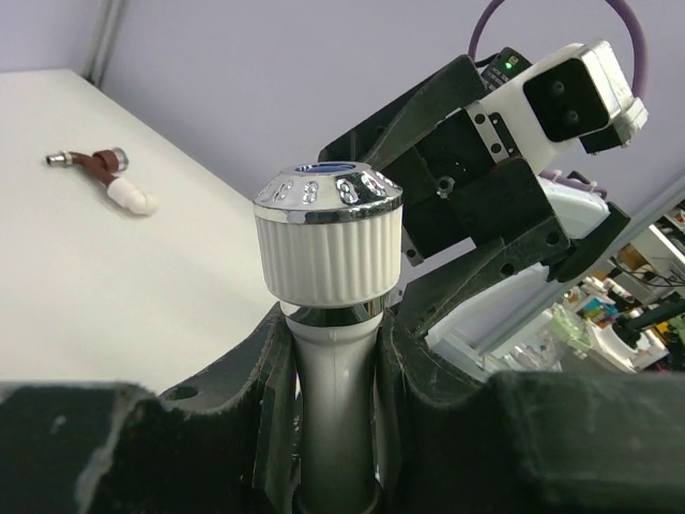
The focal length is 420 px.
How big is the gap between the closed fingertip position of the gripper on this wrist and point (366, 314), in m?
0.045

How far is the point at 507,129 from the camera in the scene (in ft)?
0.811

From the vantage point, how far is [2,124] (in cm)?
61.0

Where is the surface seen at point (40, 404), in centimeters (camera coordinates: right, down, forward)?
(-2.4, 1.1, 3.3)

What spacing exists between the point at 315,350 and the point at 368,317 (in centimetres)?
1.6

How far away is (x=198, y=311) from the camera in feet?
1.896

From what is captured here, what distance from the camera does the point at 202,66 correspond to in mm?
814

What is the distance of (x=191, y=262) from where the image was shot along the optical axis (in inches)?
24.93

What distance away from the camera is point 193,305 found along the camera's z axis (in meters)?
0.579

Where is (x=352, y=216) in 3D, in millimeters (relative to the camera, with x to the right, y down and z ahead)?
(2, -9, 91)

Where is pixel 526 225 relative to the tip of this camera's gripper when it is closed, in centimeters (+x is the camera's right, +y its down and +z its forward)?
(11.3, -3.9, 10.3)

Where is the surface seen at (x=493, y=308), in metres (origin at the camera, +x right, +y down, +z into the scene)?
(0.320, 0.105, 0.892)

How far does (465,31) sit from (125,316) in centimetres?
66.3

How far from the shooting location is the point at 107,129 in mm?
746

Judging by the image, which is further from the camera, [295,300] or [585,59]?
[585,59]

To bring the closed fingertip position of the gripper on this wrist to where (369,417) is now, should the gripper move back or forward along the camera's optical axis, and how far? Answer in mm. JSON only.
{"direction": "back", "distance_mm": 36}

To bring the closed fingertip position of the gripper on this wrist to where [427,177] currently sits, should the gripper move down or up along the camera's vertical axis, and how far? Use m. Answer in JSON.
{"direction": "up", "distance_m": 0.068}

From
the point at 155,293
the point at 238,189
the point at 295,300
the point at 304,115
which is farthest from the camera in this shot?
the point at 238,189

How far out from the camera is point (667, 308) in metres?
1.207

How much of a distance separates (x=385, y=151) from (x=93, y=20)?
85.7cm

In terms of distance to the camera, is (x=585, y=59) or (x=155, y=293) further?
(x=155, y=293)

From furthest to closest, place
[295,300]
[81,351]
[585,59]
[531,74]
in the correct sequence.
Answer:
[81,351] > [531,74] > [585,59] > [295,300]

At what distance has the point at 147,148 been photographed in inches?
30.45

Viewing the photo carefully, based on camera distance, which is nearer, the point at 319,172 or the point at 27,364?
the point at 319,172

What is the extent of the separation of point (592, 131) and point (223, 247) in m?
0.582

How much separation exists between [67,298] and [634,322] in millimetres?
1420
